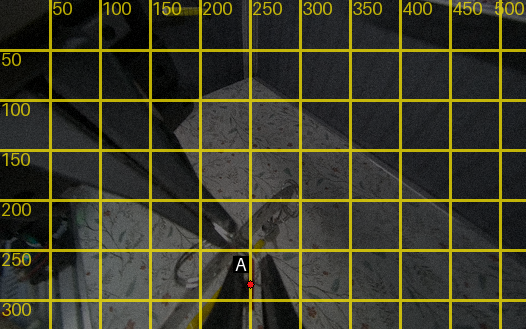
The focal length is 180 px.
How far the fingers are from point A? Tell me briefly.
Close to 1.0cm.

